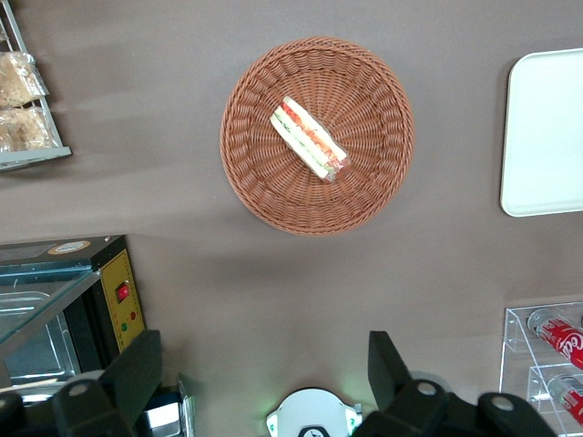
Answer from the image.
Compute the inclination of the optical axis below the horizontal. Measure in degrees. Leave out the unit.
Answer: 75
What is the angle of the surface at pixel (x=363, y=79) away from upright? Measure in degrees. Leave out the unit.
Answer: 30
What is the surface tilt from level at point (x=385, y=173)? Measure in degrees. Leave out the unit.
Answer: 58
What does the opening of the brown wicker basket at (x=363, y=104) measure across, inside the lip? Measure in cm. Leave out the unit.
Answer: 27.3
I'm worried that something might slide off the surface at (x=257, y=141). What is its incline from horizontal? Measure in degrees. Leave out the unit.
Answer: 3
